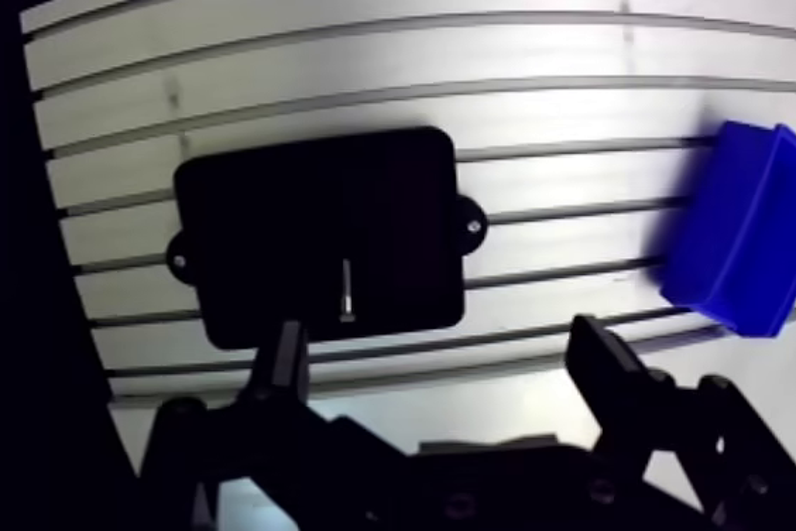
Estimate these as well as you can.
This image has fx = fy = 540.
Prompt: To move the black tray near (260, 212) toward the middle of the image, do I slide it left or right?
Response: right

Prompt: Splitting the image down the middle, would the left piece hold less or more of the black tray near (260, 212) than the right piece?
Response: more

